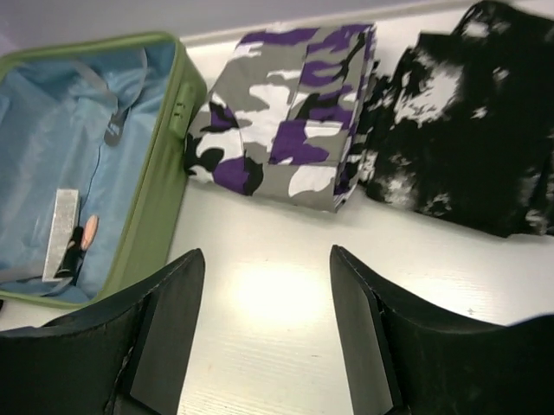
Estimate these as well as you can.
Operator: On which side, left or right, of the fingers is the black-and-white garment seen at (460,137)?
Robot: right
